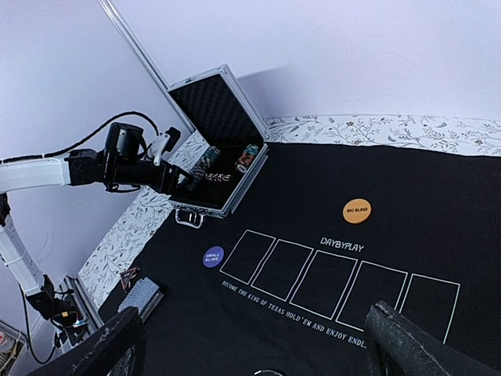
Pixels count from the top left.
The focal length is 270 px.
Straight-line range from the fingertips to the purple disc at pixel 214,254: 16.5 in.
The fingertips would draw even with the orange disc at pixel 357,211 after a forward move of 11.6 in.
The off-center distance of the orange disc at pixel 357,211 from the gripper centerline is 6.8 in right.
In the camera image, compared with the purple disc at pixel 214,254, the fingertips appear lower.
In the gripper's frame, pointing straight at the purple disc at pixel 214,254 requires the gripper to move down.
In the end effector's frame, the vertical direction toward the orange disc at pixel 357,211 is down.
